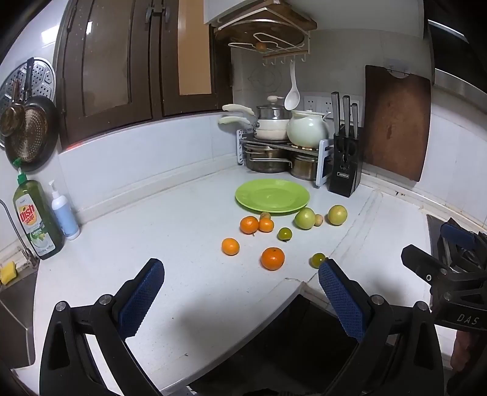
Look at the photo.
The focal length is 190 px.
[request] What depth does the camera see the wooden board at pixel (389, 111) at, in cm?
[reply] 43.8 cm
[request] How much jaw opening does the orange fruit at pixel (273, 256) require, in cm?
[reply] 4.2 cm
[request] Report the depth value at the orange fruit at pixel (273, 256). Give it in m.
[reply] 0.311 m
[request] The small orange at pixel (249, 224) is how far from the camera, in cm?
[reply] 40.1 cm
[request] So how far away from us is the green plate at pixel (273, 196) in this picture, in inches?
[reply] 22.4 in
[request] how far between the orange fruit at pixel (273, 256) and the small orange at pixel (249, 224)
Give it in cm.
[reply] 10.8 cm
